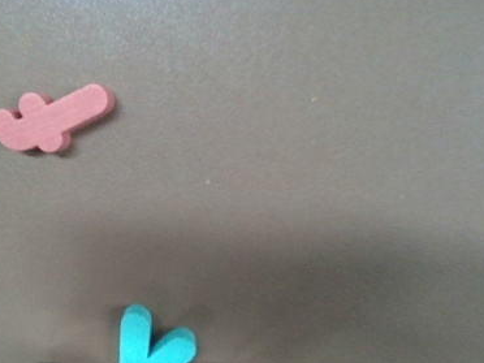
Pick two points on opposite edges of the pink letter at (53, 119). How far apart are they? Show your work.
Physical size ≈ 1.4 cm
Edge pixels: (51, 101), (58, 151)
Apparent size = √((58 - 51)² + (151 - 101)²) = 50 px
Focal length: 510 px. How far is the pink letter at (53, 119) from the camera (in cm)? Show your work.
Depth = focal length × physical size / apparent size = 510 × 1.4 / 50 = 14.3 cm
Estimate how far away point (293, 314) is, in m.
0.150
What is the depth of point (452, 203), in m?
0.141
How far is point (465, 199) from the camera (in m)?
0.141
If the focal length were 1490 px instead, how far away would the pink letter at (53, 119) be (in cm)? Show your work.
Depth = focal length × physical size / apparent size = 1490 × 1.4 / 50 = 41.7 cm
